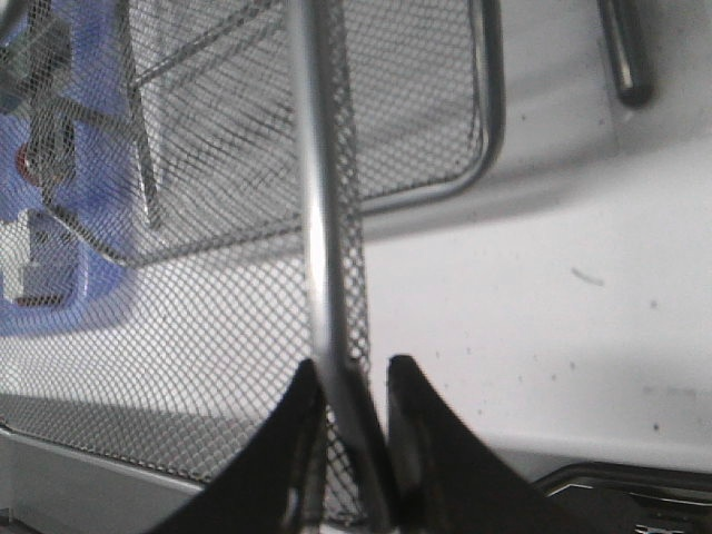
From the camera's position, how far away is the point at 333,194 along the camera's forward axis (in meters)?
0.084

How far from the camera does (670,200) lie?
0.161 metres

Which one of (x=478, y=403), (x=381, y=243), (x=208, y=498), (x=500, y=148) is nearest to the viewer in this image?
(x=208, y=498)

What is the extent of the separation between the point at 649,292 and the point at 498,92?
0.078 meters

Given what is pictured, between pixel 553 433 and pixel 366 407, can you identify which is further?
pixel 553 433

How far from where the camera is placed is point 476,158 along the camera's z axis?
14.7 centimetres

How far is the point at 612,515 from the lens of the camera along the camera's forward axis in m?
0.171

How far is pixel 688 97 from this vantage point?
15.8 centimetres

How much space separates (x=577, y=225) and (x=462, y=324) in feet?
0.178

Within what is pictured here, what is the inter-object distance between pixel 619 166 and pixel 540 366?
2.72 inches

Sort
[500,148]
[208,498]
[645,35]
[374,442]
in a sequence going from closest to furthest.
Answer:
[208,498]
[374,442]
[500,148]
[645,35]

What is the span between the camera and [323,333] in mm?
83

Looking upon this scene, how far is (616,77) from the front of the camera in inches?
6.50

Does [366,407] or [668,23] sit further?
[668,23]

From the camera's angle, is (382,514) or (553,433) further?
(553,433)

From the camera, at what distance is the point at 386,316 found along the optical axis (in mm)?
225

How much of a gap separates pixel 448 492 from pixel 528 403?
13.0cm

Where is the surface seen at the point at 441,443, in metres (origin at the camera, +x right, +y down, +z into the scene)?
(0.013, 0.027, 0.080)

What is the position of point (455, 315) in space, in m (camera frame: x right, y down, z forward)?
(0.038, 0.023, 0.205)

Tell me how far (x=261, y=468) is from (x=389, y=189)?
0.358 feet

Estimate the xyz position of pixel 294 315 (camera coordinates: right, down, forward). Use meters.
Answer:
(-0.029, 0.031, 0.275)

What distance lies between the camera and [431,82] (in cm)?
21.2

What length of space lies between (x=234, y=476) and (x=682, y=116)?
156 mm
